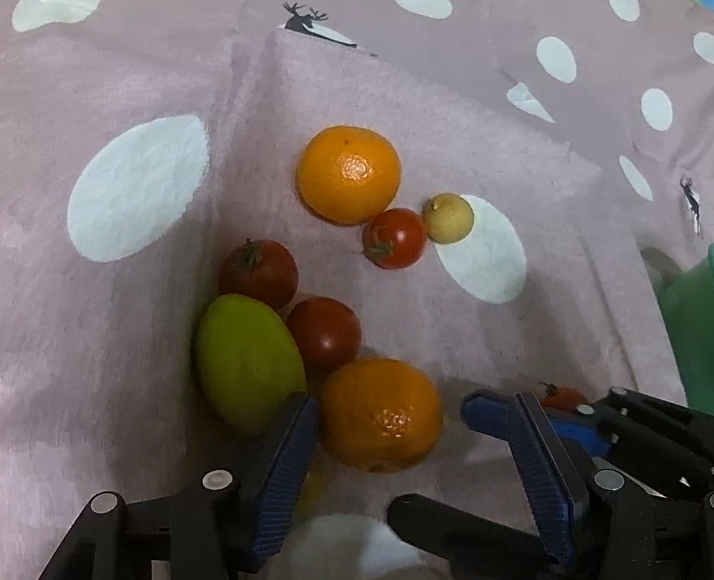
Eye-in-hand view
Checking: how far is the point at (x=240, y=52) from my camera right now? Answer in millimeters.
186
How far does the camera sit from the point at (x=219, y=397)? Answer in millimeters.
116
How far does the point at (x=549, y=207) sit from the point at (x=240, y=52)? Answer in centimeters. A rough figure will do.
23
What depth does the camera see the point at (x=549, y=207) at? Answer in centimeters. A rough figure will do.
27
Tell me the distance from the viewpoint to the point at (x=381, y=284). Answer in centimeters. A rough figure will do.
19
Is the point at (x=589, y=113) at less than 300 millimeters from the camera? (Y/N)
N
